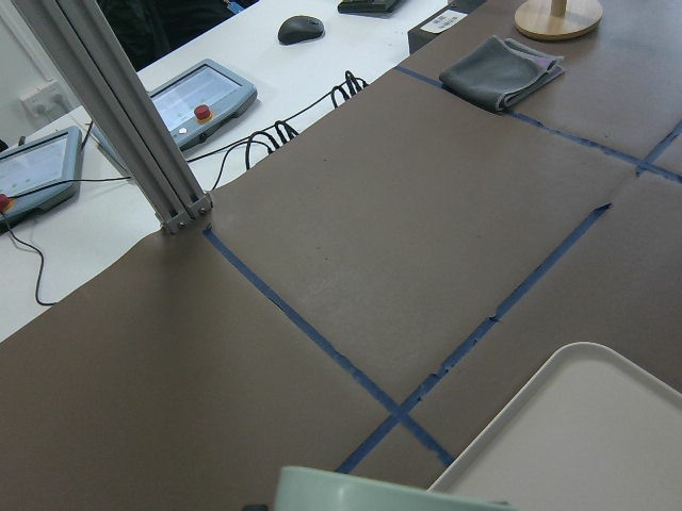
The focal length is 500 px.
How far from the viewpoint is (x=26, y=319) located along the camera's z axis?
0.759m

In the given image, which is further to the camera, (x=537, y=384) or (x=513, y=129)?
(x=513, y=129)

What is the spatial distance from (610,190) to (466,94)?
24.4 cm

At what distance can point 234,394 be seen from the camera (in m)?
0.478

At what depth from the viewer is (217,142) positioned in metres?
0.929

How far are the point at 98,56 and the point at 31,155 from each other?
68.0cm

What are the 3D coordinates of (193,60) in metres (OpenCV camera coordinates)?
(-0.348, -0.467, 1.165)

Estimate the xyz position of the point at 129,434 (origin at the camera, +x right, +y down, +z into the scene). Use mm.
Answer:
(-203, 169, 474)

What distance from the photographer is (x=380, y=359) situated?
468 mm

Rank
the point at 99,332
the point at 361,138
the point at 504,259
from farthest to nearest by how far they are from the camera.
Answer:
the point at 361,138, the point at 99,332, the point at 504,259

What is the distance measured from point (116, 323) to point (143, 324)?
35 mm

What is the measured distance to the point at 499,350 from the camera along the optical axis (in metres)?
0.449

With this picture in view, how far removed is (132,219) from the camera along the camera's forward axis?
2.821ft

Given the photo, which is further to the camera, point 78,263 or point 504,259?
point 78,263

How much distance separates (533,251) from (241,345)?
316mm

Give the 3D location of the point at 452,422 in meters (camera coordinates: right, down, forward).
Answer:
(0.093, 0.138, 0.417)

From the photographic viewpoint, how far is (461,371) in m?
0.444

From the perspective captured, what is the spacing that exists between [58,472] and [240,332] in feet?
0.690

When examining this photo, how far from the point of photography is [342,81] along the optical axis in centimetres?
97.1

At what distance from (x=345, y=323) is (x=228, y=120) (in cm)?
60.3

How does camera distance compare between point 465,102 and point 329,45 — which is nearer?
point 465,102

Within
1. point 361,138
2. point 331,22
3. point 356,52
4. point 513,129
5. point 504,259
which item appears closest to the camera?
point 504,259

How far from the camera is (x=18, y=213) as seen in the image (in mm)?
909
